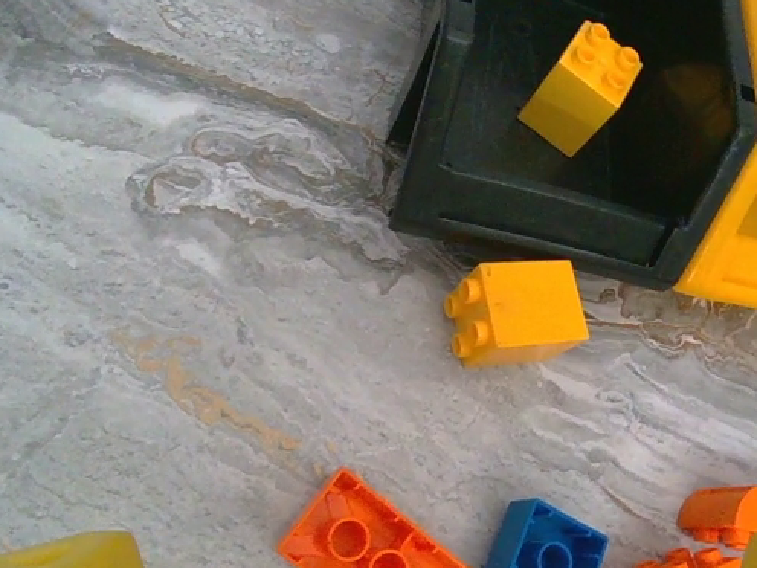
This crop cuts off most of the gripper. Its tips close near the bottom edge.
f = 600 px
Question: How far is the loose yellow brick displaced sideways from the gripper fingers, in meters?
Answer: 0.027m right.

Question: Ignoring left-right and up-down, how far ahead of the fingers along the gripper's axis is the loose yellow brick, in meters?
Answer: 0.129m.

